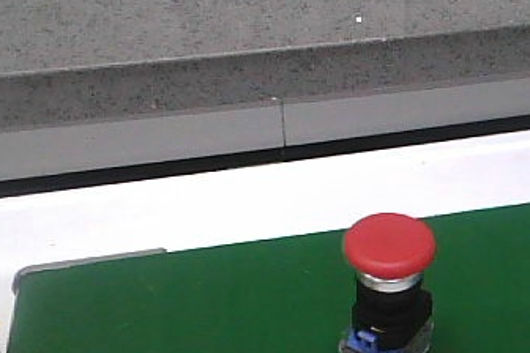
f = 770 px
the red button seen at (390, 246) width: 1.4 in
